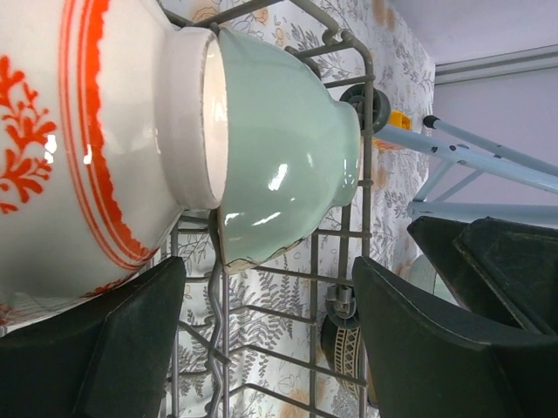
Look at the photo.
the point at (x=552, y=45) camera range	584 millimeters
the point at (x=382, y=205) depth beyond the point at (x=537, y=179)	180 millimeters
the point at (x=18, y=54) camera depth	63 millimeters
the point at (x=375, y=246) distance to camera	467 millimeters
shallower of the point at (x=554, y=145) and the point at (x=30, y=71)	the point at (x=30, y=71)
est. distance the point at (x=382, y=205) to the point at (x=552, y=45)	400 millimeters
